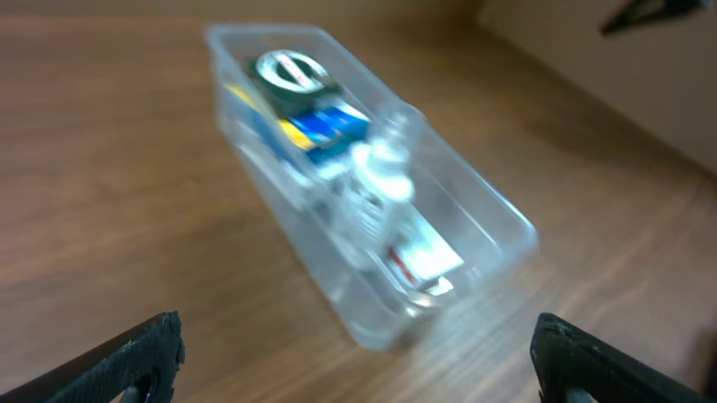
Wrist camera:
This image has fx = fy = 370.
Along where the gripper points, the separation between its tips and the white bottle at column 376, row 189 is 16.6 centimeters.
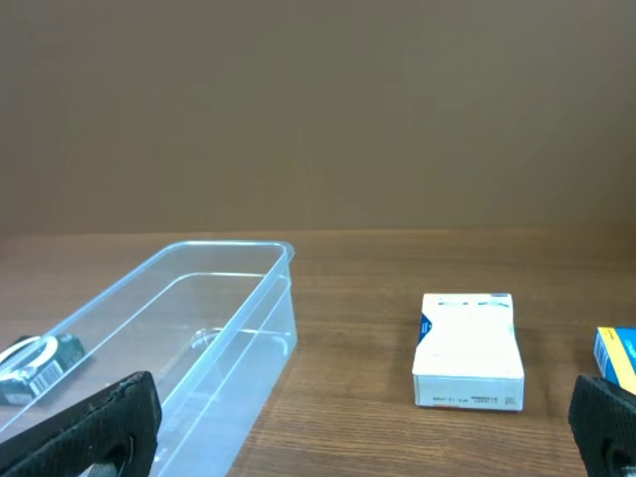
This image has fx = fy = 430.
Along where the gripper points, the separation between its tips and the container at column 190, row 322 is 27.8 centimeters.
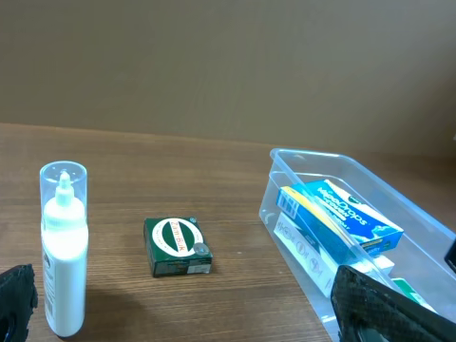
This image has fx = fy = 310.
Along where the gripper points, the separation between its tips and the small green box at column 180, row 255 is 17.4 centimeters.
